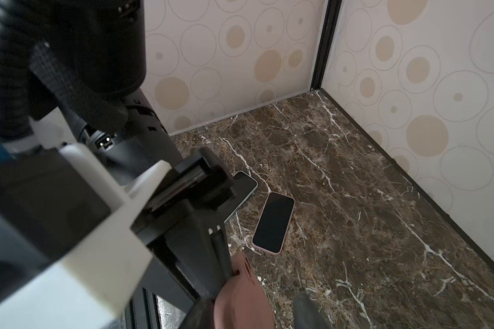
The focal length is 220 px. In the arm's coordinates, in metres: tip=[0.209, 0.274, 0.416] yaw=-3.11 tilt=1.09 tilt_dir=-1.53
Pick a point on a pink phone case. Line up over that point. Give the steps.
Pink phone case: pixel (242, 308)
Spot straight below the gripper: (251, 316)
Error right in the picture ~ -0.005 m
Error up in the picture ~ 0.003 m
Picture right, in the arm's axes = (cos(yaw), sin(yaw)) = (cos(-3.11), sin(-3.11)) = (-1.000, -0.032)
Picture up, in the arm's axes = (-sin(yaw), cos(yaw)) = (0.032, -1.000)
Move = error right * picture right + error up * picture up = -0.005 * (-1.000, -0.032) + 0.003 * (0.032, -1.000) = (0.005, -0.003) m
New position = tip + move = (0.209, 0.274) + (0.005, -0.003) = (0.214, 0.271) m
Length of the move = sqrt(0.005**2 + (-0.003)**2) = 0.006 m
Already lined up (within 0.02 m)? 0.006 < 0.02, so yes
